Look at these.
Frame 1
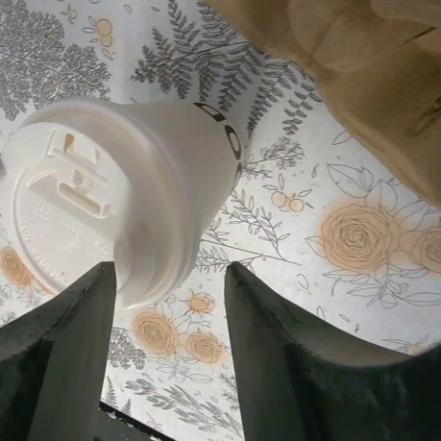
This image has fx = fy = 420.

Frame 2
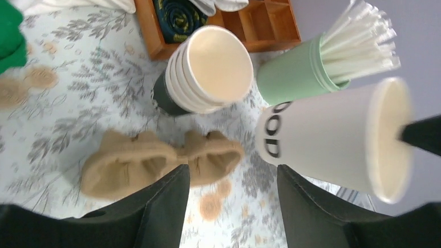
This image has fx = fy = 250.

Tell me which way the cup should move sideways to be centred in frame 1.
Right.

